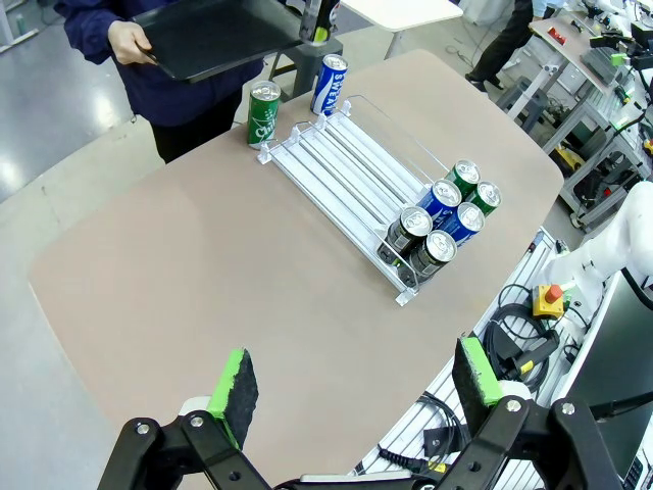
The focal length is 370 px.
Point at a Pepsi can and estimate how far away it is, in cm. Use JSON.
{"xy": [465, 222], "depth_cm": 54.7}
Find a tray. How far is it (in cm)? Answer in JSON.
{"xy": [200, 38], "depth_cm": 53.9}
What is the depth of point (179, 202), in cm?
60.5
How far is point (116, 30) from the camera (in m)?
0.497
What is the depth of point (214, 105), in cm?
84.8
